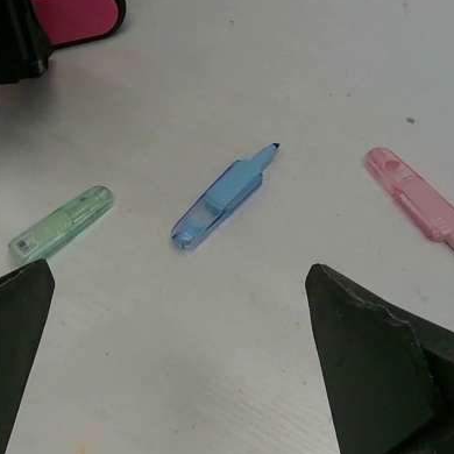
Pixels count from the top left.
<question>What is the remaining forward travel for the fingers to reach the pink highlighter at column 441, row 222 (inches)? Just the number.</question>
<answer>4</answer>
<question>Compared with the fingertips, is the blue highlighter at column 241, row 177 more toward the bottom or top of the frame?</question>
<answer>Top</answer>
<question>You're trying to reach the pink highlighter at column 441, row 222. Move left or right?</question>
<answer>right</answer>
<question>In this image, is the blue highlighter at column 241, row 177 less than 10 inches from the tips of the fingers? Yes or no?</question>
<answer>Yes</answer>
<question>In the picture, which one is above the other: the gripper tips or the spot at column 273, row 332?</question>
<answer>The gripper tips</answer>
